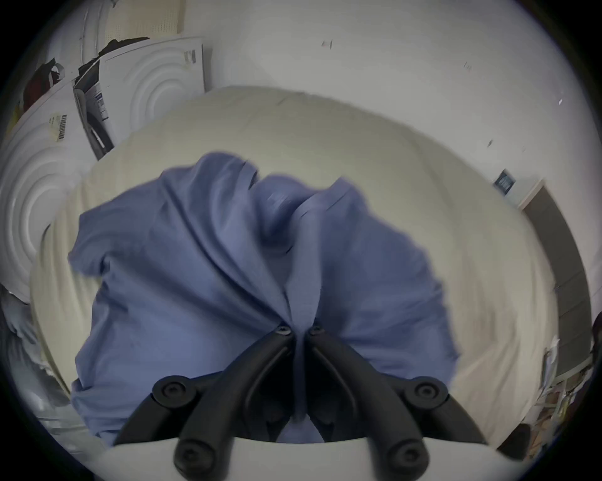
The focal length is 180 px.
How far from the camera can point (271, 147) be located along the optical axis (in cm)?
29.0

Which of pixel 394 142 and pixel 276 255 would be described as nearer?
pixel 276 255

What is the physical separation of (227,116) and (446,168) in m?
0.685

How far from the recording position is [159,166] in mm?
233

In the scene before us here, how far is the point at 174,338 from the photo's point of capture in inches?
4.67

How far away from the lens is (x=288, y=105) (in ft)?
1.621

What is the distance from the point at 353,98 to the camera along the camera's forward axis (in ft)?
2.090

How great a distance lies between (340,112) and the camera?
0.527 metres

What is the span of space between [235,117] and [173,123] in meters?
0.204

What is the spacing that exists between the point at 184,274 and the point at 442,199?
451mm

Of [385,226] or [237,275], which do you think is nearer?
[237,275]

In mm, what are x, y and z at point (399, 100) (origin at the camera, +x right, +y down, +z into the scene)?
(459, -657, 572)

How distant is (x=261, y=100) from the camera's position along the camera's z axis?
0.508 meters

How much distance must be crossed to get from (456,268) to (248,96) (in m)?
0.854

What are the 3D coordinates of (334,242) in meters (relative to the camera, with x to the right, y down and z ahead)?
(0.035, 0.002, 0.188)

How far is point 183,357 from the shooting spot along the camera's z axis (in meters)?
0.111

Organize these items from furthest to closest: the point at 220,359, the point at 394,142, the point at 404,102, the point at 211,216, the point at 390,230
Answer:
the point at 404,102 > the point at 394,142 > the point at 390,230 > the point at 211,216 > the point at 220,359

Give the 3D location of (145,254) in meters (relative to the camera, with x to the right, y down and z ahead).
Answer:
(-0.174, 0.015, 0.148)

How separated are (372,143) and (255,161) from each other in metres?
0.302

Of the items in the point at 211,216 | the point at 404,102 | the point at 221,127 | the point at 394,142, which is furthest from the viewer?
the point at 404,102

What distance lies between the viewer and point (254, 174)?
0.228 m

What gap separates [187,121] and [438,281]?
2.122ft

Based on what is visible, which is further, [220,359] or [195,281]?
[195,281]
